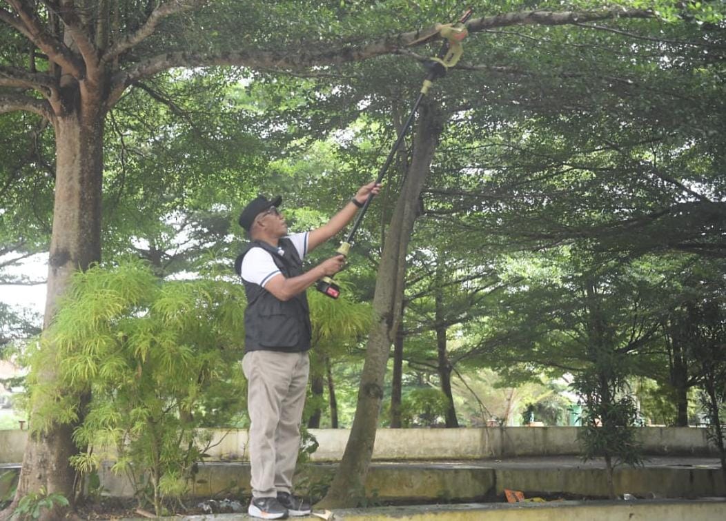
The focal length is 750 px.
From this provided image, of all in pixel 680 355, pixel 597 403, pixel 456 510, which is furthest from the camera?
pixel 680 355

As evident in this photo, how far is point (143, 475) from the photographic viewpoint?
7410mm

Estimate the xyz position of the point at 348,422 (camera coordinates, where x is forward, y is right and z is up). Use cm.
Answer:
(3406, -64, -741)

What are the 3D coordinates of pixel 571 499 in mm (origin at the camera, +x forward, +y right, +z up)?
(11234, 3127, -3594)

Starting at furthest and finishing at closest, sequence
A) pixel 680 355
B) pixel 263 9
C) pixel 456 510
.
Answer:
pixel 680 355 > pixel 263 9 > pixel 456 510

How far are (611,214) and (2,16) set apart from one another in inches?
324

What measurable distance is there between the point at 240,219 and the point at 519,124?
532 centimetres

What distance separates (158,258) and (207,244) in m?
1.33

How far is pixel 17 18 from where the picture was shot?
7352 mm

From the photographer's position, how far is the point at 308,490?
8539 millimetres

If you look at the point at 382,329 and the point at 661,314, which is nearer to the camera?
the point at 382,329

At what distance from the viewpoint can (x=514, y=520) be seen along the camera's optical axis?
630cm

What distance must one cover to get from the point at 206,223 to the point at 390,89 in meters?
10.9

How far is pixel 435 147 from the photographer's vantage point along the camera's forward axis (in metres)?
9.78

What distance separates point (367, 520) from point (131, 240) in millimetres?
9757

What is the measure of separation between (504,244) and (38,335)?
7419 millimetres

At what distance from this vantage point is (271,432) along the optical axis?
17.5ft

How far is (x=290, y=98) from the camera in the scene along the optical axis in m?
12.2

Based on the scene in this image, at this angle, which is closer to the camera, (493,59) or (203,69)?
(493,59)

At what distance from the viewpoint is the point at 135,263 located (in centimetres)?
695

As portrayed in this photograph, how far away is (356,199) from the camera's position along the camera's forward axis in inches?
227

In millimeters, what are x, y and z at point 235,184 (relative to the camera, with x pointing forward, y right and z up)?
(11367, -1936, 1160)

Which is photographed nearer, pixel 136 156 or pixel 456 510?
pixel 456 510
